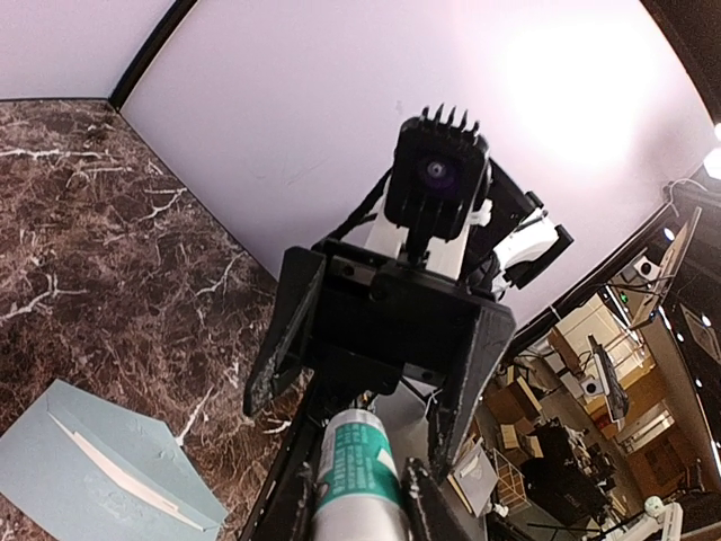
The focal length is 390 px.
Estimate how far from the lens the point at (201, 457) is. Tell me briefly.
Close to 14.5 in.
What's nearer the camera in this picture, the point at (486, 74) or the point at (361, 381)? Tell me briefly.
I'd say the point at (361, 381).
So which is further, the point at (204, 339) or the point at (300, 269)? Tell me briefly.
The point at (204, 339) is further.
Guess how far the point at (183, 41) is from the lens. Tell me briefly.
It's 26.8 in away.
Find the distance between the point at (616, 54) and the camera. Tell me briefly.
Somewhere near 21.2 in.
